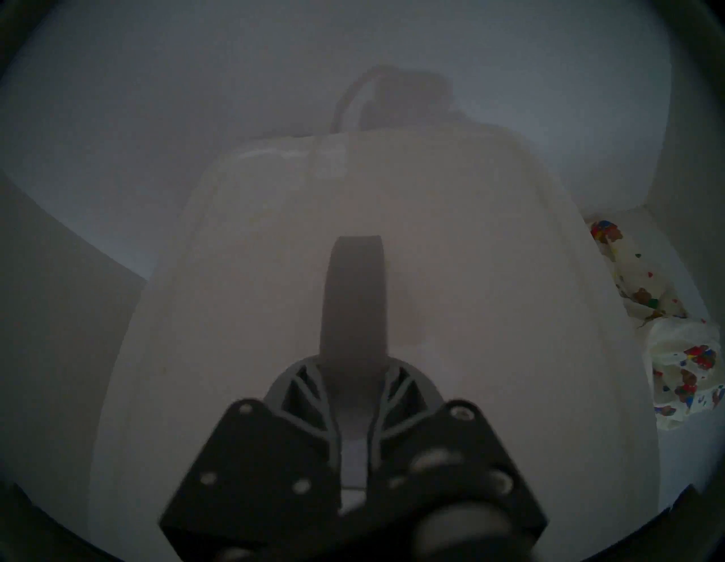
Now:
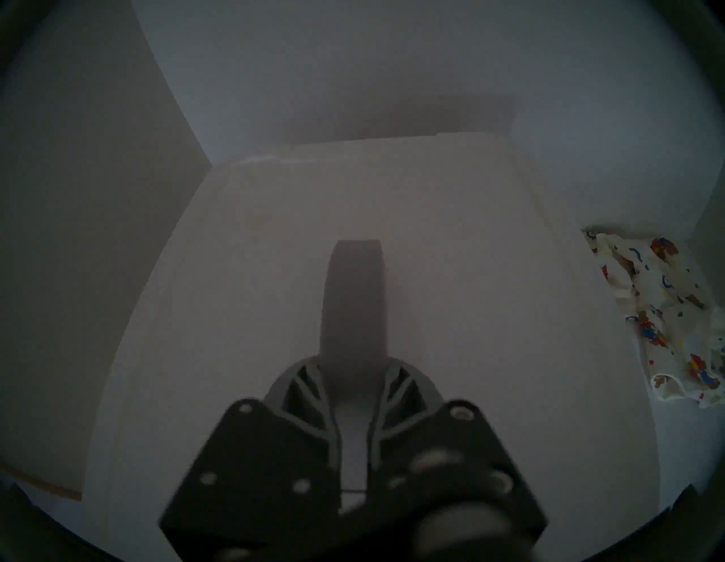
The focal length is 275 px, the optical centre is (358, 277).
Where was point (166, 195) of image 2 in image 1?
[125, 333]
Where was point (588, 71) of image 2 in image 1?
[412, 112]
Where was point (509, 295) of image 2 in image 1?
hidden
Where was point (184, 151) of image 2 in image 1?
[128, 291]
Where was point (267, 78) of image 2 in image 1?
[153, 228]
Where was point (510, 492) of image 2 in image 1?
on the gripper
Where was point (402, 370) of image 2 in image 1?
on the gripper
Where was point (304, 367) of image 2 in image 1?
on the gripper
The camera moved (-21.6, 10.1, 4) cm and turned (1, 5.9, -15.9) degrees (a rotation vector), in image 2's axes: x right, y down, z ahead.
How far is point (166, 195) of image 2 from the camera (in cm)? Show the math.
Match in image 1: (125, 333)
Lens distortion: too large to triangulate
Depth ≈ 36.9 cm
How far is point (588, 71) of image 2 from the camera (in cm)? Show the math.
Match in image 1: (412, 112)
Lens distortion: too large to triangulate
Depth ≈ 26.7 cm
